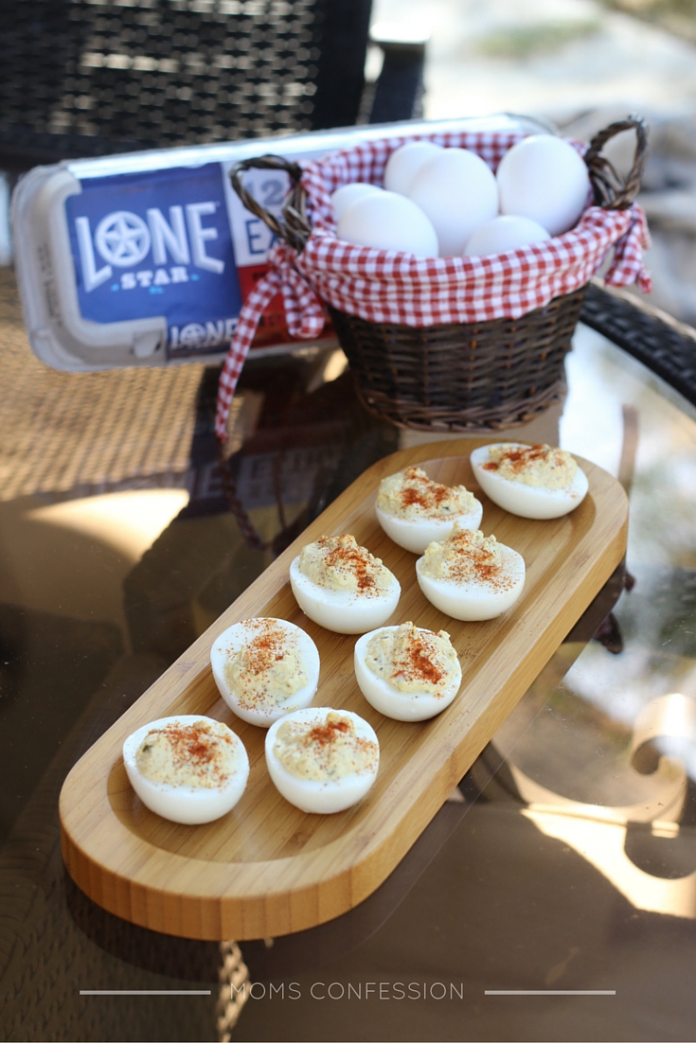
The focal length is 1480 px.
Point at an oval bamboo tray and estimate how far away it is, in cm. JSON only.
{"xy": [416, 760], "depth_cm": 63.4}
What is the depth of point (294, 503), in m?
0.816
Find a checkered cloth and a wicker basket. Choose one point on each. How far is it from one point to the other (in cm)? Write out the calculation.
Checkered cloth: at (426, 275), depth: about 75.6 cm
Wicker basket: at (460, 350), depth: about 80.4 cm
Gap in the image plane: about 3.9 cm
Depth gap = 80.4 - 75.6 = 4.8 cm
Total distance = sqrt(gap in the image plane^2 + depth gap^2) = sqrt(3.9^2 + 4.8^2) = 6.2 cm
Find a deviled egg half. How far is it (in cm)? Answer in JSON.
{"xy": [187, 768], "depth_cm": 60.0}
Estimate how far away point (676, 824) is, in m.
0.629
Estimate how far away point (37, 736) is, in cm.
66.7
